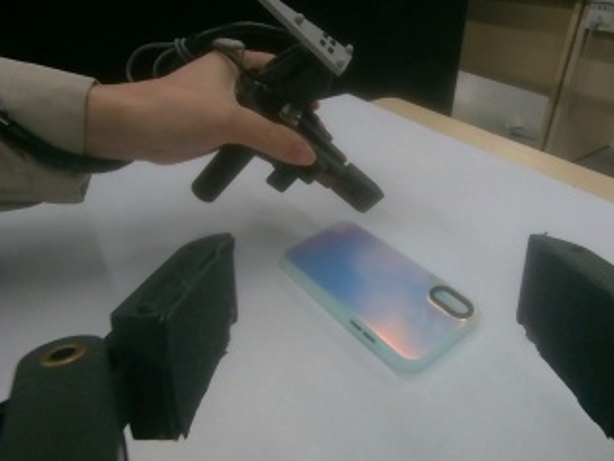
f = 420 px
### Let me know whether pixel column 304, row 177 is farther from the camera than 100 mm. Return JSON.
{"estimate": true}

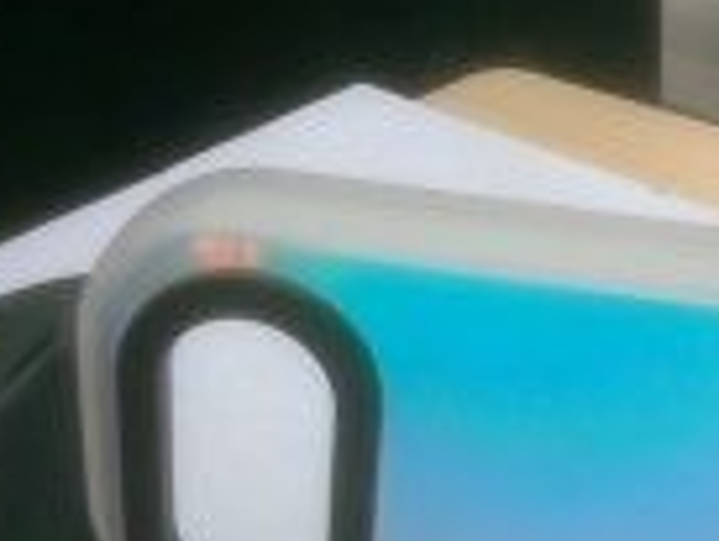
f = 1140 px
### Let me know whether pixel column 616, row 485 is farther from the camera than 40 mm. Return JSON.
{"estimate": true}

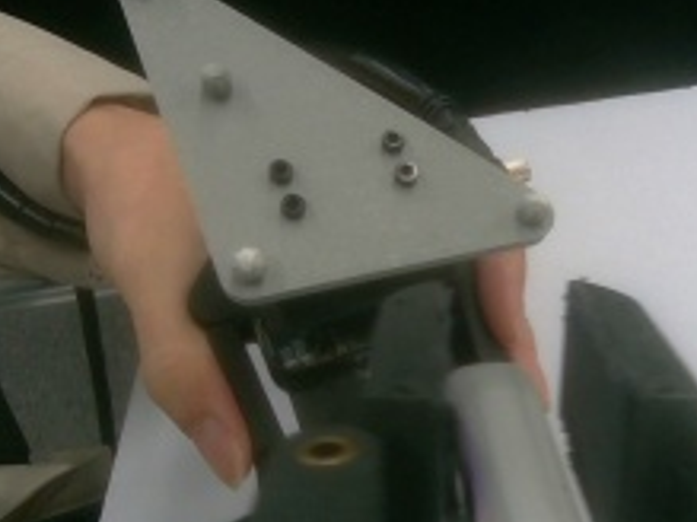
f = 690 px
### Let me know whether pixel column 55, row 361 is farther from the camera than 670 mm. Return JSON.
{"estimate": true}

